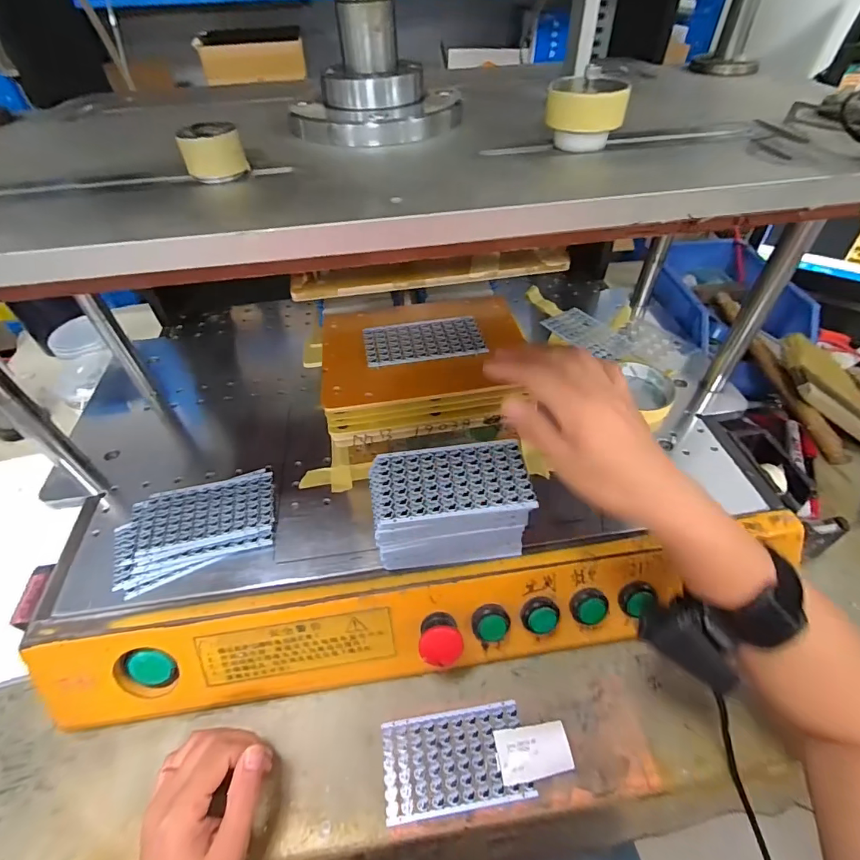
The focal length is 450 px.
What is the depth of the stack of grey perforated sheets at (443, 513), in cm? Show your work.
Edges: (372, 517), (537, 497)
Real size ≈ 13.7 cm
Apparent size = √((537 − 372)² + (517 − 497)²) = 166 px
Distance = focal length × real size / apparent size = 450 × 13.7 / 166 = 37.1 cm
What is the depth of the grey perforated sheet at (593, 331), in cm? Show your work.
Edges: (543, 320), (633, 353)
Real size ≈ 12.6 cm
Apparent size = √((633 − 543)² + (353 − 320)²) = 96 px
Distance = focal length × real size / apparent size = 450 × 12.6 / 96 = 59.1 cm
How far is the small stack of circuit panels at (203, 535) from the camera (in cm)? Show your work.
Edges: (114, 557), (274, 495)
Real size ≈ 15.7 cm
Apparent size = √((274 − 114)² + (557 − 495)²) = 172 px
Distance = focal length × real size / apparent size = 450 × 15.7 / 172 = 41.1 cm
